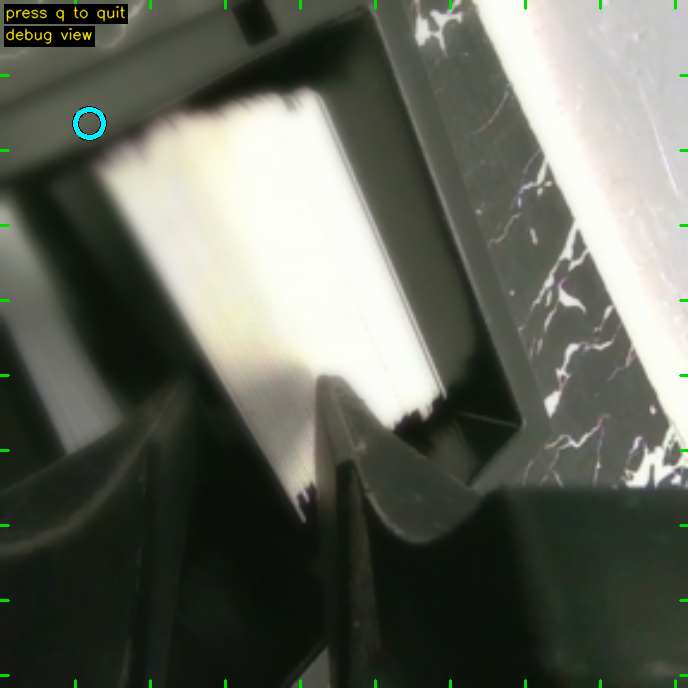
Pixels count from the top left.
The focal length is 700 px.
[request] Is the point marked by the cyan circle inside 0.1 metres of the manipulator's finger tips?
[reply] yes
